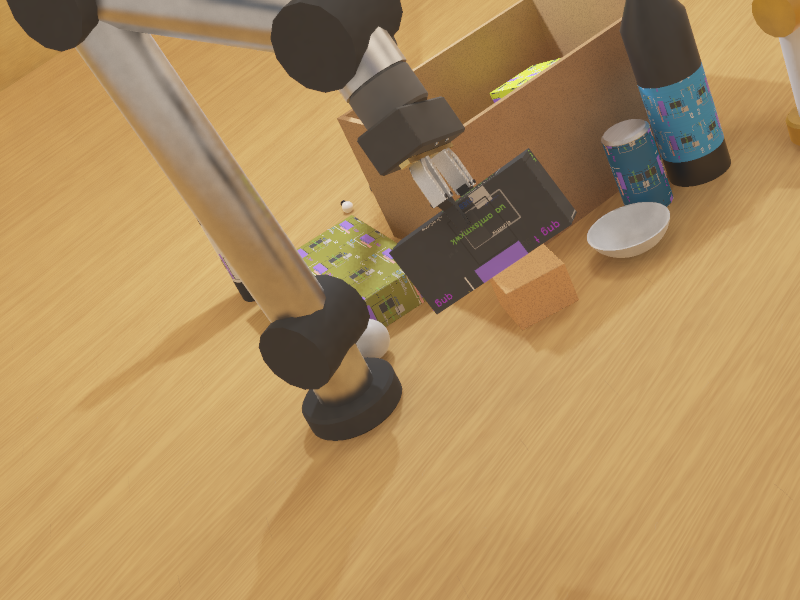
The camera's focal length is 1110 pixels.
please estimate depth for the can at 636,163
Use a full sentence. Answer: Along the camera's viewing axis, the can at 636,163 is 146 centimetres out.
Work out whether the ball at 374,340 or the point at 539,594 is the more distant one. Use a full sentence. Answer: Of the ball at 374,340 and the point at 539,594, the more remote from the camera is the ball at 374,340.
Measure the straight-line distance from the can at 636,163 to the ball at 374,340. Use a full sentence. Answer: Measured in 3D, the distance from the can at 636,163 to the ball at 374,340 is 42 centimetres.
What is the distance between the camera and the box at 491,235? Use a full sentence. Answer: The distance from the camera to the box at 491,235 is 111 centimetres.
